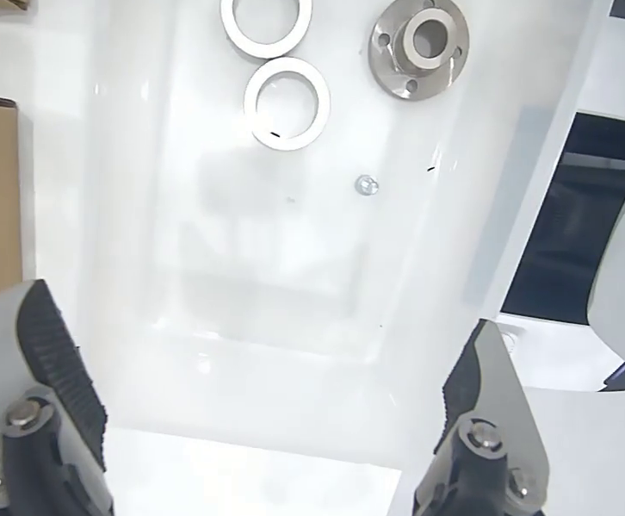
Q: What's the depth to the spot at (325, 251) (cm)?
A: About 28.5 centimetres
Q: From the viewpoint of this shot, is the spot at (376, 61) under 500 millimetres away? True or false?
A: True
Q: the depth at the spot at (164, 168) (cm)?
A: About 25.9 centimetres
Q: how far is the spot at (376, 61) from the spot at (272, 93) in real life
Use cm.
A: About 6.3 centimetres
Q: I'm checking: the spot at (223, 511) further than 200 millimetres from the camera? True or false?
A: True
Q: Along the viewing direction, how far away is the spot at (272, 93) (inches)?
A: About 10.1 inches
